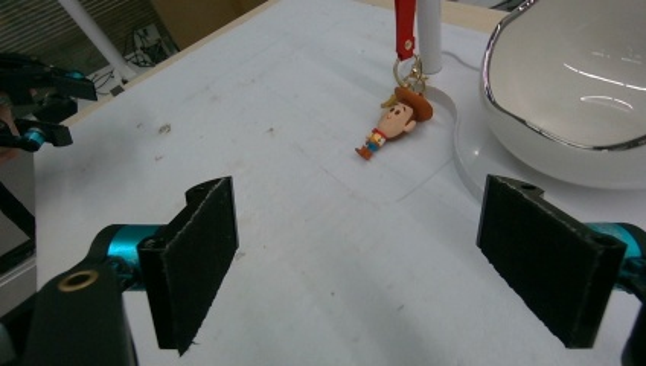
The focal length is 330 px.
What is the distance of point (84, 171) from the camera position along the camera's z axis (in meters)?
0.40

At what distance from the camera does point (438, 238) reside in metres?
0.22

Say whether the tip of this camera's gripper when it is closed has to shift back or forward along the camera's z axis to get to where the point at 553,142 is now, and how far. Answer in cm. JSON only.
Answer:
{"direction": "forward", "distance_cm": 5.3}

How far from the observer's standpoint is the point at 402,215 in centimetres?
23.9

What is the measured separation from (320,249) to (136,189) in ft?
0.74

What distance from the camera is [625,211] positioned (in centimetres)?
18.8

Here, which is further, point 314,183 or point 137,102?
point 137,102

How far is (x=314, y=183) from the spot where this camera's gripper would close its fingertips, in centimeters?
17.0

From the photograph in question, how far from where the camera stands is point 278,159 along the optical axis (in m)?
0.32

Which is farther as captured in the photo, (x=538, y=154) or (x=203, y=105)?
(x=203, y=105)

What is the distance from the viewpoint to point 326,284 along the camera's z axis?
0.22 meters

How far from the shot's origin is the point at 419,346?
0.18m

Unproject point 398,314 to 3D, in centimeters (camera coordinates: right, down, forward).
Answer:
(4.5, 7.9, 19.7)

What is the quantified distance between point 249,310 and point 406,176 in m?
0.15

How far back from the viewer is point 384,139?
281mm

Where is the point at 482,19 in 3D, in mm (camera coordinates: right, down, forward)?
(199, -203, 409)

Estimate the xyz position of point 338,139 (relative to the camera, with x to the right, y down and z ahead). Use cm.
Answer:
(1.5, -4.0, 30.9)

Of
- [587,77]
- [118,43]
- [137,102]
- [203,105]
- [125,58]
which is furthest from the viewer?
[118,43]

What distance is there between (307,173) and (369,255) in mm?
100

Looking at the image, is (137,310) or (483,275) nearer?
(483,275)

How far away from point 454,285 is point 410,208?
6.3 centimetres

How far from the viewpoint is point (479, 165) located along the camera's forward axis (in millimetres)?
234

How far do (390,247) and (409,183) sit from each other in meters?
0.06

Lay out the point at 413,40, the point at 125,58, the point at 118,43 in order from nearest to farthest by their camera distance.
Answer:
1. the point at 413,40
2. the point at 125,58
3. the point at 118,43

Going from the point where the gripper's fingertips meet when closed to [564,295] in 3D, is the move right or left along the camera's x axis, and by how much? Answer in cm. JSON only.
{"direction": "right", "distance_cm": 4.4}

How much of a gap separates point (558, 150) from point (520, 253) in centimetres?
11.3

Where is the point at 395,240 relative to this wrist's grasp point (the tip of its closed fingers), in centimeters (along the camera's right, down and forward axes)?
(4.1, 3.3, 11.6)
